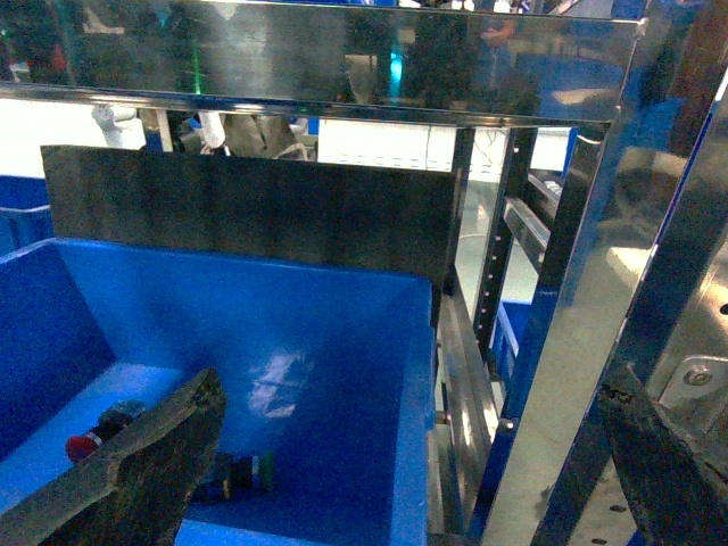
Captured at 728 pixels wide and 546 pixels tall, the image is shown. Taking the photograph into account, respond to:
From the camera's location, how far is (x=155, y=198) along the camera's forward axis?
52.3 centimetres

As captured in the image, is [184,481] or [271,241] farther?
[271,241]

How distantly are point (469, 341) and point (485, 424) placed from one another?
0.224m

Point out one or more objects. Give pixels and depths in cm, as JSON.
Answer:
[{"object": "red button", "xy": [80, 447], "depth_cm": 43.4}, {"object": "green button", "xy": [245, 473], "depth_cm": 41.8}]

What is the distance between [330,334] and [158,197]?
0.254m

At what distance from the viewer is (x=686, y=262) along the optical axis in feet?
0.838

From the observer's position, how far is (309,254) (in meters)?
0.519

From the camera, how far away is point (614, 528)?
36.6 cm

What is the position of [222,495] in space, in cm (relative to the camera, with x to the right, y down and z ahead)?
(-13.3, 19.1, 40.6)

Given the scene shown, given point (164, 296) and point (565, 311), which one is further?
point (164, 296)

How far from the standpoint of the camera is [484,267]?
937 millimetres

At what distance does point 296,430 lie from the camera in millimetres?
506

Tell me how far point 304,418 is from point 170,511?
45.9 cm

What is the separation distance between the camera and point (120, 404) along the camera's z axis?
48.1cm

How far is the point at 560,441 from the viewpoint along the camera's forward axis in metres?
0.273

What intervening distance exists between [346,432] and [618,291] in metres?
0.361

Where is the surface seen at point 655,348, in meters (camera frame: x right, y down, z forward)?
(0.176, 0.041, 0.279)

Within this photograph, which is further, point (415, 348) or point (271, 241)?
point (271, 241)
